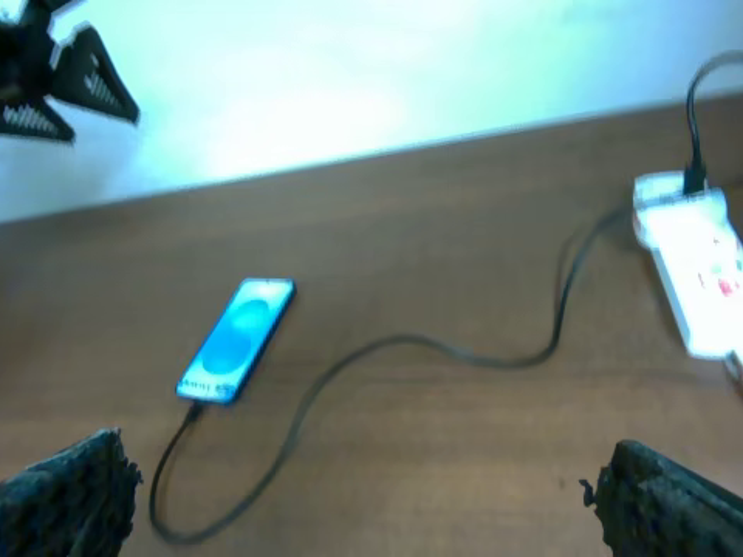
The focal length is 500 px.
**If the arm picks up the white adapter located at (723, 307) and sets it down on the phone, is its sideways motion in the image leftward?**
Yes.

**To push the phone away from the white adapter, which side of the phone does my hand go on, right or left, from the camera's view?**
Right.

